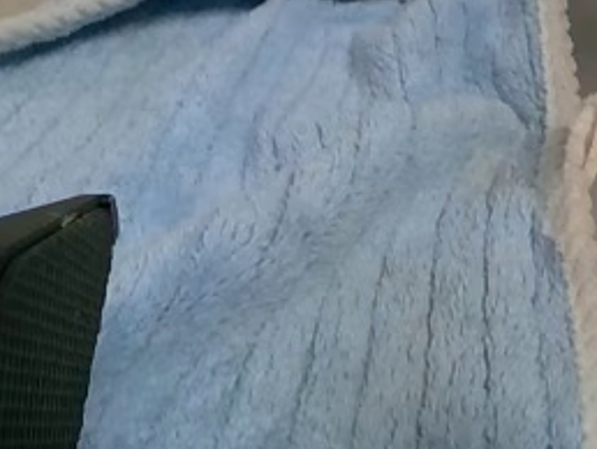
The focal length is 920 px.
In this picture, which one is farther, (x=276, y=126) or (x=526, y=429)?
(x=276, y=126)

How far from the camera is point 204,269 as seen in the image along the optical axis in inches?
7.44

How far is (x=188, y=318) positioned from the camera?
178 millimetres

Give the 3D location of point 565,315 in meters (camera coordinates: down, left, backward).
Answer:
(0.019, -0.056, -0.190)

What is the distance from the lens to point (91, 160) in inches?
8.90

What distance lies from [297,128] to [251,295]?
6.9 cm

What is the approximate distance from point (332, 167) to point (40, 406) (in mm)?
147

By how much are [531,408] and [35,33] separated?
17.5 cm

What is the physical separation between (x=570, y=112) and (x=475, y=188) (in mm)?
51

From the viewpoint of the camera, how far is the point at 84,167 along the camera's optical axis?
0.224 m

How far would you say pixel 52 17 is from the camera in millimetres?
265

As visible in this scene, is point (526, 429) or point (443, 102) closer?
point (526, 429)

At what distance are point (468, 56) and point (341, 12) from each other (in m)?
0.052

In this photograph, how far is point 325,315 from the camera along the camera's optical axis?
18.4 cm

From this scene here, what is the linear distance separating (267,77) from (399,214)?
0.075 meters

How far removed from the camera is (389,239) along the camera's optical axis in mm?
205

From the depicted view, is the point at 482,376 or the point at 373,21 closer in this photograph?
the point at 482,376

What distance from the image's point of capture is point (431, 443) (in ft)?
0.532

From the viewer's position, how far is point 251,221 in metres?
0.203

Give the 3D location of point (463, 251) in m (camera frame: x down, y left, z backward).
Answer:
(0.006, -0.037, -0.204)

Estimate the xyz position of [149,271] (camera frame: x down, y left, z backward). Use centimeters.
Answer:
(0.9, 3.0, -18.6)
